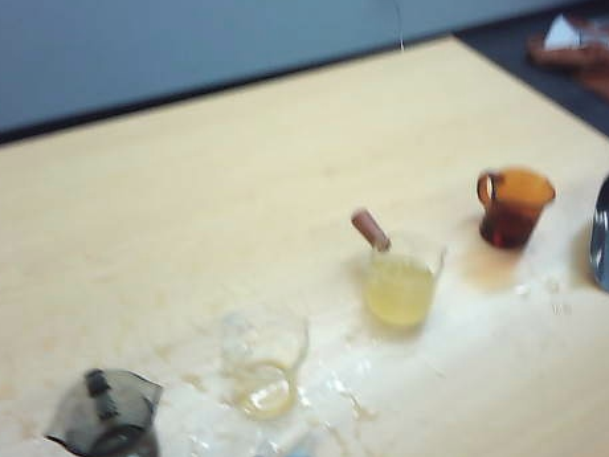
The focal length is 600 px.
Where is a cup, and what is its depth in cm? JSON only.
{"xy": [514, 195], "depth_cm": 57.7}
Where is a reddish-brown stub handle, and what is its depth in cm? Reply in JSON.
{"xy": [364, 221], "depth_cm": 53.3}
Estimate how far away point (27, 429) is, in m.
0.418
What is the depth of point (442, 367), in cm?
48.3
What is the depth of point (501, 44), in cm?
268.7
